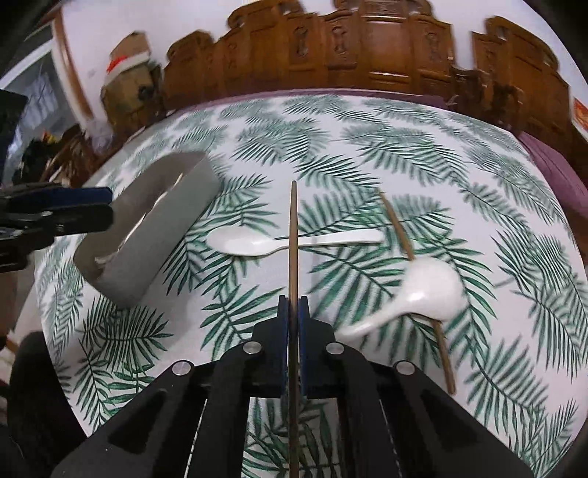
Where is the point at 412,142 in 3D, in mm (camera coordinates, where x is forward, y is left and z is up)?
(291, -187, 166)

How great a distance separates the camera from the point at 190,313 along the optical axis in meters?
0.176

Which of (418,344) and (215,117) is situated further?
(215,117)

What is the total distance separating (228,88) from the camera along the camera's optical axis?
1206 mm

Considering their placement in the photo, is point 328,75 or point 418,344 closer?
point 418,344

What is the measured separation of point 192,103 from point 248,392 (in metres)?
1.943

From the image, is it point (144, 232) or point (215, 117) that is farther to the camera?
point (215, 117)

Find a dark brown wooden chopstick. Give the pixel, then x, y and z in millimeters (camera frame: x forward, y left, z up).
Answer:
(293, 235), at (158, -1, 9)

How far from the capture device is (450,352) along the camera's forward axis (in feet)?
0.388

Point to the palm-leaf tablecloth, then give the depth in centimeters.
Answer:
(367, 147), 29.3 centimeters

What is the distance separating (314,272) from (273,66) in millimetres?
1372

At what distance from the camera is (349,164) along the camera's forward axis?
26.9 cm

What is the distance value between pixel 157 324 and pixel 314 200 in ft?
0.656

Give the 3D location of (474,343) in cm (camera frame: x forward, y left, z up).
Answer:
(11.5, -13.5, -7.0)

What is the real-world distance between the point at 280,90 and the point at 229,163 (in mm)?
1091

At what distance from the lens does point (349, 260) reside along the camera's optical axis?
0.183 meters

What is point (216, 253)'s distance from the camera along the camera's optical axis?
21.3 cm

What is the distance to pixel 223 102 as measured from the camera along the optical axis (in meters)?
1.179

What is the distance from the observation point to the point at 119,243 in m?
0.255
